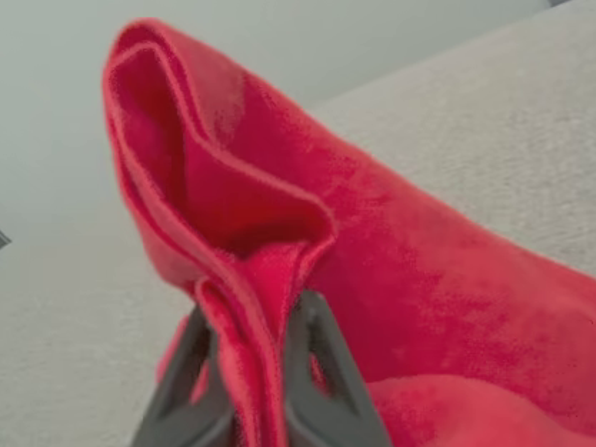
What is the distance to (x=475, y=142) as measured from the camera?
356 millimetres

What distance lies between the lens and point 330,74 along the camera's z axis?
875 millimetres

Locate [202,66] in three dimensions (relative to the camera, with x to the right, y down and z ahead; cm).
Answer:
(-1.5, -2.4, 10.7)

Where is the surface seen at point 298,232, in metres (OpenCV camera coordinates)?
(0.000, 0.001, 0.109)

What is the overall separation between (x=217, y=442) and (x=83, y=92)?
0.92m

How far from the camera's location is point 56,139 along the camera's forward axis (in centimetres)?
103.6

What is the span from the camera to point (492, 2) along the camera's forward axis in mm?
781

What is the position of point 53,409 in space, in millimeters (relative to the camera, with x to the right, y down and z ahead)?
(-138, 105, 385)

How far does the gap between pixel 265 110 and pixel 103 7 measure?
32.56 inches

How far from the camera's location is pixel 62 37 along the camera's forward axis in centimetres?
91.4

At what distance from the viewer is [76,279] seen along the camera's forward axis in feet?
1.62

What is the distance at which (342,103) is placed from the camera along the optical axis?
48.7 cm

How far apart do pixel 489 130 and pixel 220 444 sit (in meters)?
0.30

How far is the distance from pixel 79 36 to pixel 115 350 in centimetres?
63.3

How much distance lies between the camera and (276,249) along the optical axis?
105 millimetres

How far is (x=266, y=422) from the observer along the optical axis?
0.08 metres
